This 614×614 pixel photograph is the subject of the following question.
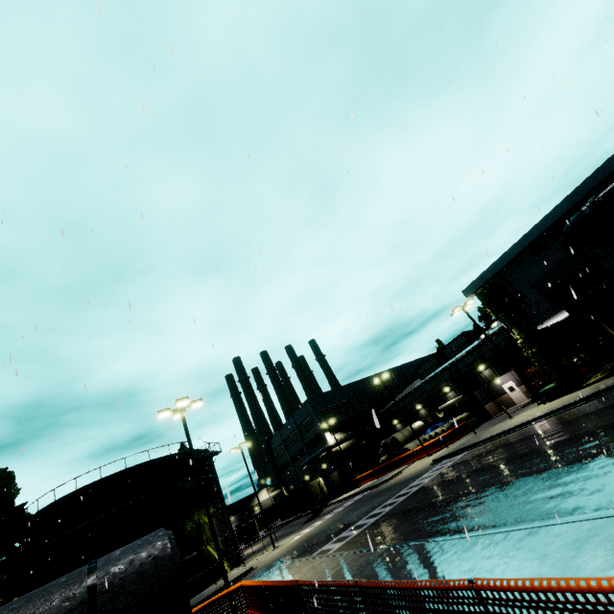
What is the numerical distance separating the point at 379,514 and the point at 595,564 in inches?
666

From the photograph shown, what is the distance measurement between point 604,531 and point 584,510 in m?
2.06

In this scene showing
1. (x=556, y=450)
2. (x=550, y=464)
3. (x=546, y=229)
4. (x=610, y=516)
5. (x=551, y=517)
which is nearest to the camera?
(x=610, y=516)

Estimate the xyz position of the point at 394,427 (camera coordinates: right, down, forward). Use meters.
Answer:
(14.24, 19.54, 49.81)

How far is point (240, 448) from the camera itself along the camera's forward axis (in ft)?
110

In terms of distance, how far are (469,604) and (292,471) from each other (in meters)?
64.2

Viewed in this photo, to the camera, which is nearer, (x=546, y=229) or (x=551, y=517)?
(x=551, y=517)

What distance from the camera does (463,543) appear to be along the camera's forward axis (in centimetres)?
818

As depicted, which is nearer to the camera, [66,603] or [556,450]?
[66,603]

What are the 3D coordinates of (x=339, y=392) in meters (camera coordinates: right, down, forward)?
(5.84, 15.59, 55.75)

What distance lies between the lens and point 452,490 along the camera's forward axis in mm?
15328

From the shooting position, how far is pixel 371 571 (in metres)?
9.83

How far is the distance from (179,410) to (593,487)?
58.2 ft

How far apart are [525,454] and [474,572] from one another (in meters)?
10.5

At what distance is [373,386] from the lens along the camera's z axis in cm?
5981

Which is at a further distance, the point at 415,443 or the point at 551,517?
the point at 415,443

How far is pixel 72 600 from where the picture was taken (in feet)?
15.5

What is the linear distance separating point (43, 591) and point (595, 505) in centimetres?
1116

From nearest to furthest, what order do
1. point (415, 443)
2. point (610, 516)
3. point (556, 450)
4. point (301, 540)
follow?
point (610, 516), point (556, 450), point (301, 540), point (415, 443)

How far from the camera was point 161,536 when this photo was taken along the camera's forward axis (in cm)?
577

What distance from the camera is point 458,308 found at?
91.1 feet

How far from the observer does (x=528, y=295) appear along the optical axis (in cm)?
2427

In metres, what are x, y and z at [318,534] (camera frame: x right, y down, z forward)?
(0.88, 18.28, 24.62)
